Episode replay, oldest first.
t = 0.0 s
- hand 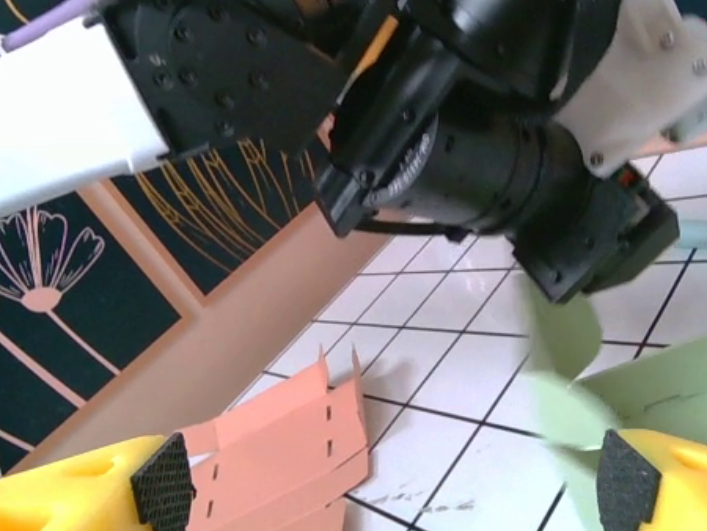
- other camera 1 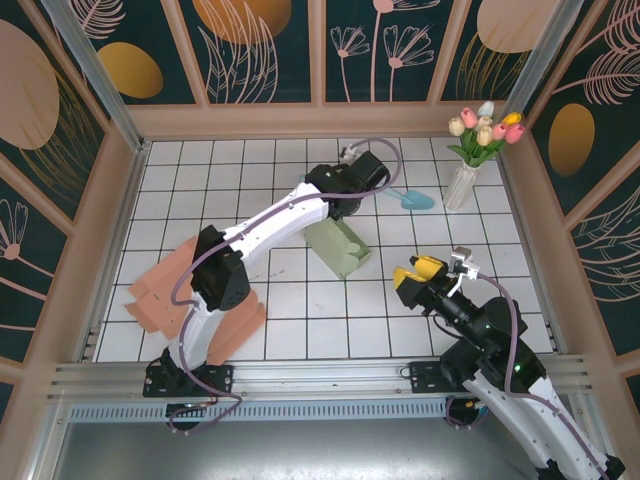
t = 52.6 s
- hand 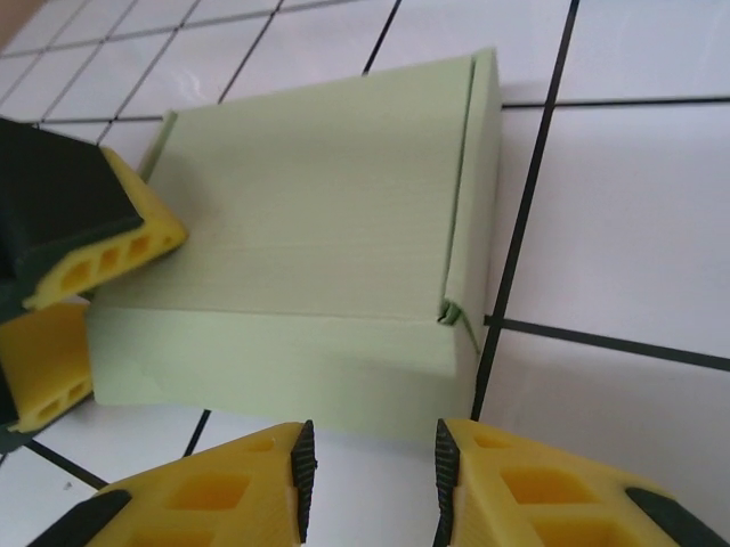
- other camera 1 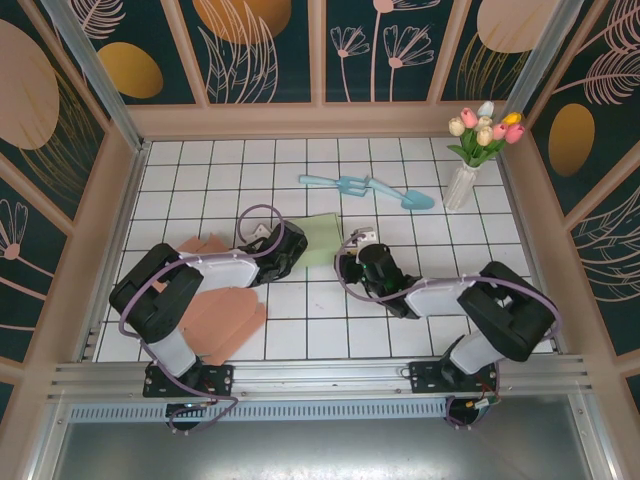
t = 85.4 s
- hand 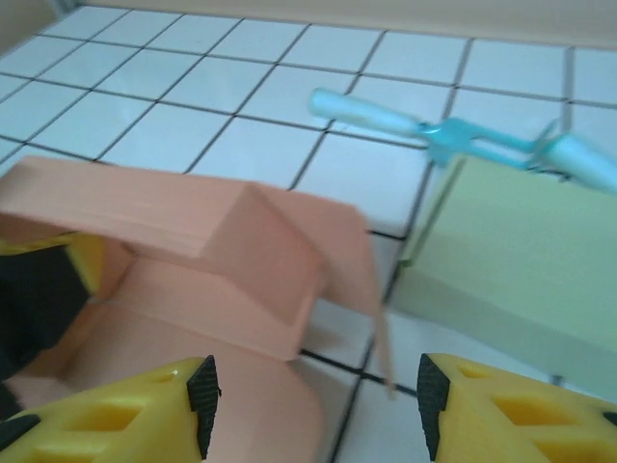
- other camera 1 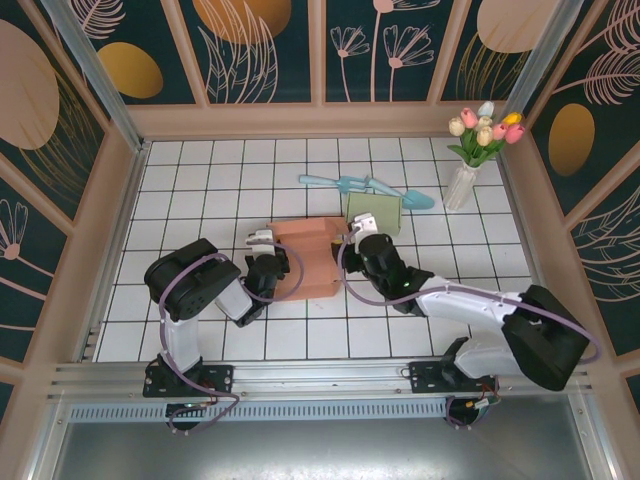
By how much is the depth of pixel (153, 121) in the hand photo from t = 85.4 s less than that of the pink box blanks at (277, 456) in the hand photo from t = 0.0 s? 23.9cm
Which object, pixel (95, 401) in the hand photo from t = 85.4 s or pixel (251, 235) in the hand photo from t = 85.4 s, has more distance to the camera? pixel (251, 235) in the hand photo from t = 85.4 s
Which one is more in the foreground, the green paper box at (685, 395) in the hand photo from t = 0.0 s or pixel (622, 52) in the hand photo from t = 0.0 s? pixel (622, 52) in the hand photo from t = 0.0 s
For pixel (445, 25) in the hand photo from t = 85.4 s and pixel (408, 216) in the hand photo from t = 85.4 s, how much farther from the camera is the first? 16.3cm
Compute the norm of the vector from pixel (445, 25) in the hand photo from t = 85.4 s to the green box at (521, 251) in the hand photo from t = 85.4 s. 35.4cm
